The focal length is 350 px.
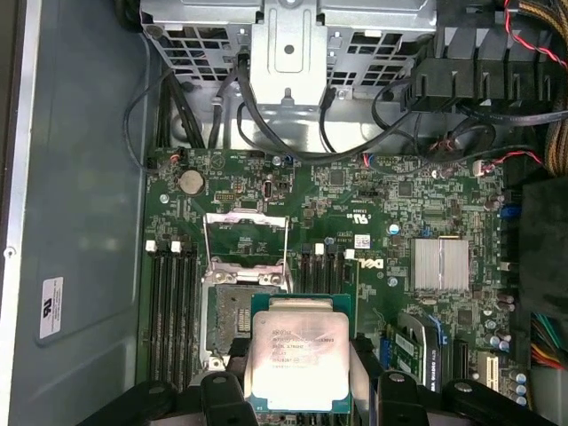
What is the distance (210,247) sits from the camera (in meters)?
0.297

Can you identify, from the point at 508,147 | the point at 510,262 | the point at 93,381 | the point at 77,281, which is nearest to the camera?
the point at 77,281

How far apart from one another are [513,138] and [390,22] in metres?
0.156

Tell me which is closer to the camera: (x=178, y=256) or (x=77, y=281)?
(x=77, y=281)

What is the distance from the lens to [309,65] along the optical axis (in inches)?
8.75

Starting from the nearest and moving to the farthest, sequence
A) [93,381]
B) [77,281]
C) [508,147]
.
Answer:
1. [77,281]
2. [93,381]
3. [508,147]

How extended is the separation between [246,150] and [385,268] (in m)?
0.155

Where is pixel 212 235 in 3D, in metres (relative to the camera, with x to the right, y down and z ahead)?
(-0.058, 0.016, 0.297)

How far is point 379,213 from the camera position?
298mm

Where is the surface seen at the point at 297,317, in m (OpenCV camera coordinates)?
(0.007, 0.045, 0.157)

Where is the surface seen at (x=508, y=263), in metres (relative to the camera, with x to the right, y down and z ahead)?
(0.186, 0.038, 0.286)

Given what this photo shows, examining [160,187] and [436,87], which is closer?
[436,87]

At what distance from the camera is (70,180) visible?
196 millimetres

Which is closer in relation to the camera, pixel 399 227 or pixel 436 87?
pixel 436 87

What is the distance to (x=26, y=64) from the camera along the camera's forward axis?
0.501 feet

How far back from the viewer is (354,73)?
28.9cm

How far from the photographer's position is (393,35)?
233mm

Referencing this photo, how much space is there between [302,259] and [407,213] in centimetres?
9.8

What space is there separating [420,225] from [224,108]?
0.200 meters

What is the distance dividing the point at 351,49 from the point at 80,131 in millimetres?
188

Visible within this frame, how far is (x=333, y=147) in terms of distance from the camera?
30.6 centimetres

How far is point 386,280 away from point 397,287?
1.0 cm

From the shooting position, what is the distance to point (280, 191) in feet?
0.981
